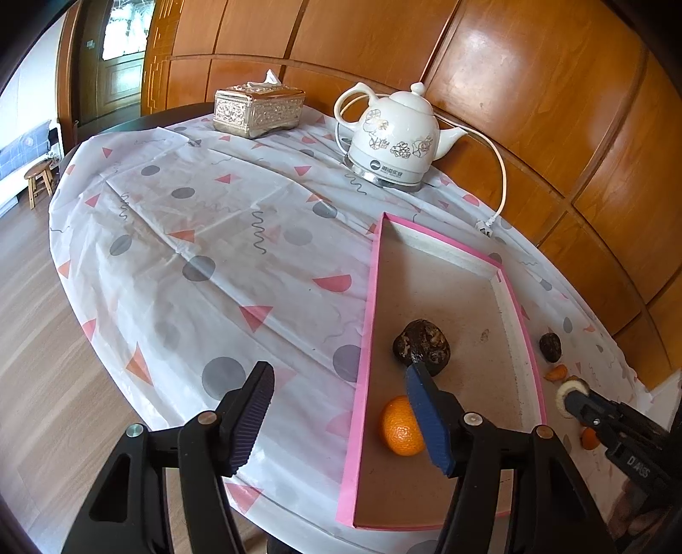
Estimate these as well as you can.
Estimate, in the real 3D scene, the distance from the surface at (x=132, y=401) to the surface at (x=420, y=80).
67.2 centimeters

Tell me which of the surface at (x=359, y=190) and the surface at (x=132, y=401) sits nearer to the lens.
the surface at (x=132, y=401)

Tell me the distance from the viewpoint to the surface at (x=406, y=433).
13.7 centimeters

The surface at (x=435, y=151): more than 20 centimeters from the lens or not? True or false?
true

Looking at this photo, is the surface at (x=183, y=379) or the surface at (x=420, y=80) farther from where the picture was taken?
the surface at (x=420, y=80)

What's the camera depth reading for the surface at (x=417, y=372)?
10.0 centimeters

